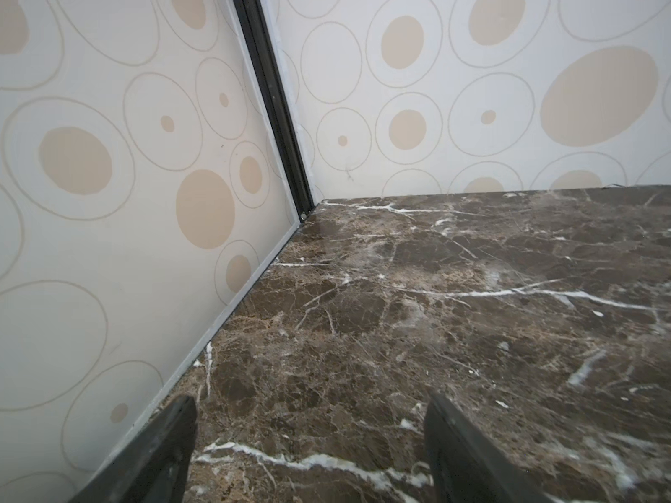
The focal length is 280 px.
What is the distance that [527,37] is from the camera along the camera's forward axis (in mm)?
371

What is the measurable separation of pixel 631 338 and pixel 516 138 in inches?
11.39

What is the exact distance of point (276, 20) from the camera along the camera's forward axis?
1.451 ft

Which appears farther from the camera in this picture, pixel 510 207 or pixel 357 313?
pixel 510 207

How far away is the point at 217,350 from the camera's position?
30.8 centimetres

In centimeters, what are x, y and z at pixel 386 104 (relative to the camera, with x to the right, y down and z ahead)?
(7.8, -22.0, 46.1)

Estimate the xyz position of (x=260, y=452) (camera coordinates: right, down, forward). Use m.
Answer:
(-0.059, 0.147, 0.217)

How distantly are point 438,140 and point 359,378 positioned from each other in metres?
0.372

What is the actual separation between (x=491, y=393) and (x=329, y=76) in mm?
458

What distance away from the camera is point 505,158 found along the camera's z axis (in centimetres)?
44.8

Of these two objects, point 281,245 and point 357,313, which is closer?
point 357,313

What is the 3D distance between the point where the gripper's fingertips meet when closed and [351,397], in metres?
0.160

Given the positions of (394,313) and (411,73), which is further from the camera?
(411,73)

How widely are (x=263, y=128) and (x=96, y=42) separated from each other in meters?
0.263

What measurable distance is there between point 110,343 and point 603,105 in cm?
63.5

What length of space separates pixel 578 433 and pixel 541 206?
27.8cm

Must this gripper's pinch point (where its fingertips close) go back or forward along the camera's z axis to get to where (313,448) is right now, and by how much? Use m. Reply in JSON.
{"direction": "forward", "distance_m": 0.119}

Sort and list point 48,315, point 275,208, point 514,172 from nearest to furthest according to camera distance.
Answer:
point 48,315, point 514,172, point 275,208

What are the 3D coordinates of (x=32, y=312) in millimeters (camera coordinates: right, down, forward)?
(-263, 50, 221)

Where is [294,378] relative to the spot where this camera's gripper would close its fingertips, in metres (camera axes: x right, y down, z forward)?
(-0.030, 0.061, 0.169)

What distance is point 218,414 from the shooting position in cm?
24.7

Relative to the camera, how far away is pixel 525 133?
16.68 inches

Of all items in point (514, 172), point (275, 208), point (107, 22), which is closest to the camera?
point (107, 22)

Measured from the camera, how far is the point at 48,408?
9.15 inches

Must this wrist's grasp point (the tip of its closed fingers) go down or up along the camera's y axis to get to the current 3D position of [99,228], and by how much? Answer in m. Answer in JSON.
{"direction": "up", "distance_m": 0.073}

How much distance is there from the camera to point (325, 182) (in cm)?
57.3

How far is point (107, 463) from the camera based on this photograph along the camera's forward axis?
0.273 m
